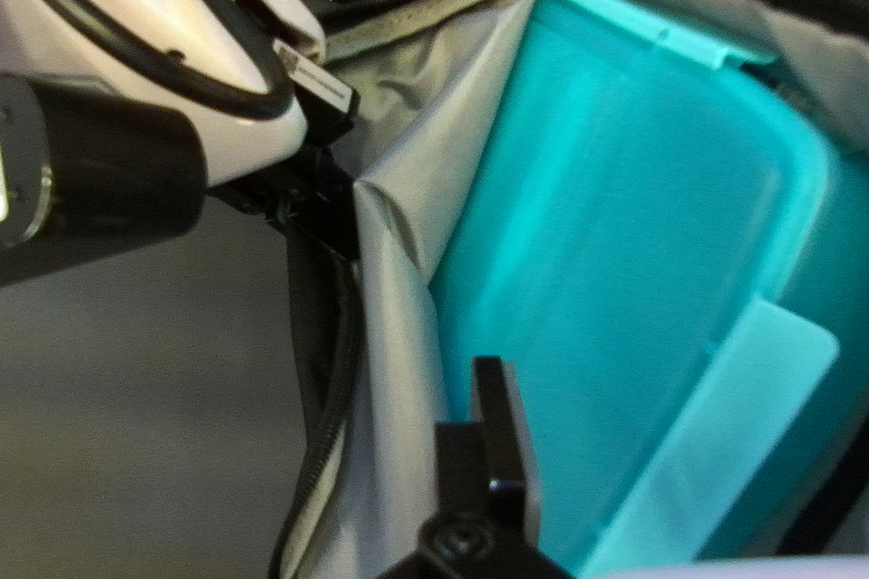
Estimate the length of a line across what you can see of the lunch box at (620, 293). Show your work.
Physical size ≈ 15.3 cm
Endpoints: (460, 221), (866, 405)
Apparent size = √((866 − 460)² + (405 − 221)²) = 446 px
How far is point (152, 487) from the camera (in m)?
0.64
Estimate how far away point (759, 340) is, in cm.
20.0
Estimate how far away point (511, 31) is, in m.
0.29
